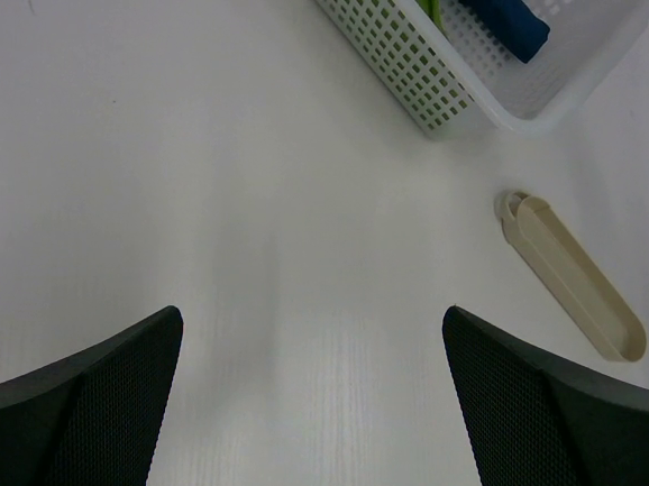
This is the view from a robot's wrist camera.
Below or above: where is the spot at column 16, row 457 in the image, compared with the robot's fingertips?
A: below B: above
A
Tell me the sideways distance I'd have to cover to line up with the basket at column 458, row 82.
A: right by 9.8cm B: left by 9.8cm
A
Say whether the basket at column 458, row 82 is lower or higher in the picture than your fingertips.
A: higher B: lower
A
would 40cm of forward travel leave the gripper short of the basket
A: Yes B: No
B
